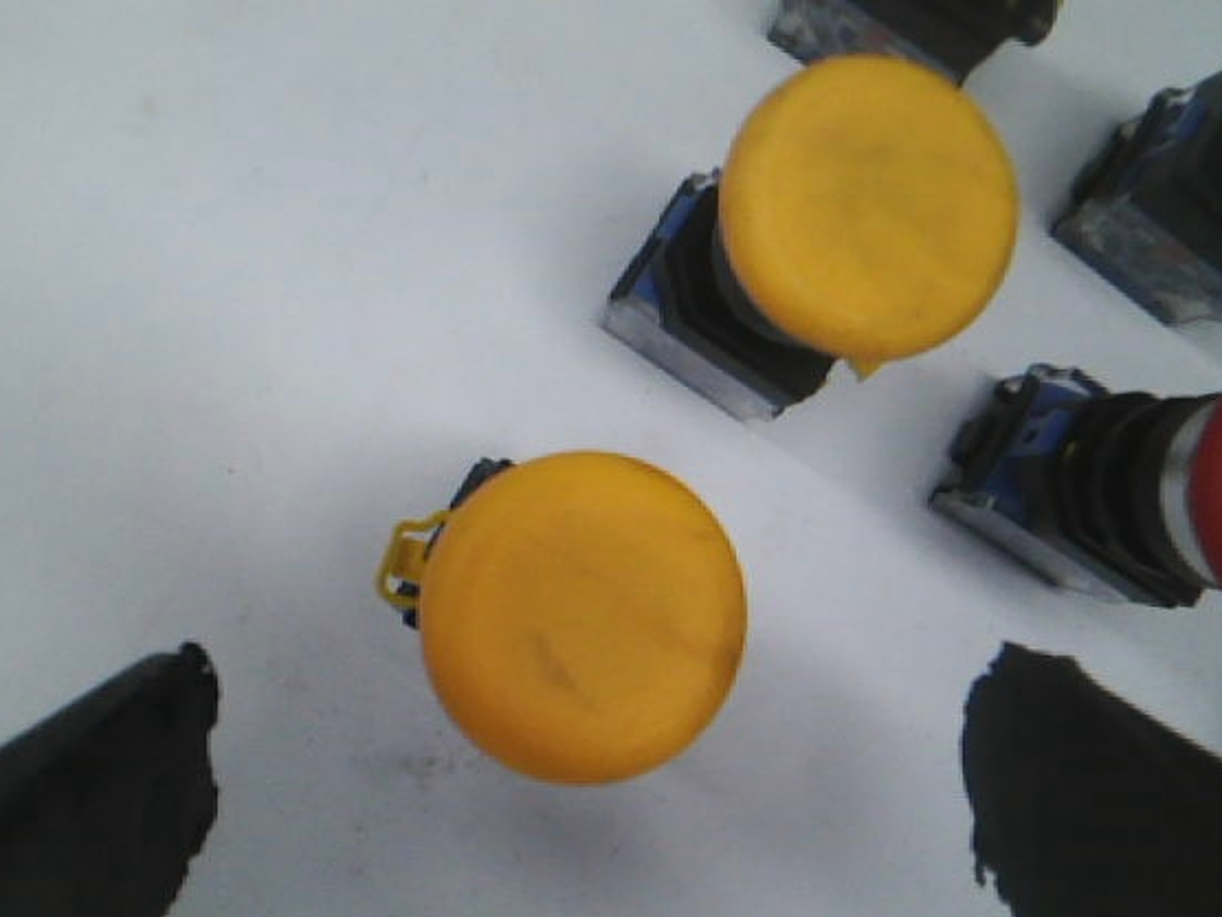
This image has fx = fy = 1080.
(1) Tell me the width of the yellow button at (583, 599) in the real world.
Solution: roughly 3.8 cm
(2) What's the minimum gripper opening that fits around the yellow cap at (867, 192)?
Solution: roughly 3.7 cm
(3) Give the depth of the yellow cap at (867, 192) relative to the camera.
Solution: roughly 13.2 cm
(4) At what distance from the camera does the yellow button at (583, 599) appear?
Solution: roughly 12.3 cm
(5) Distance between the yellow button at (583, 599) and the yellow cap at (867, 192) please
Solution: roughly 6.0 cm
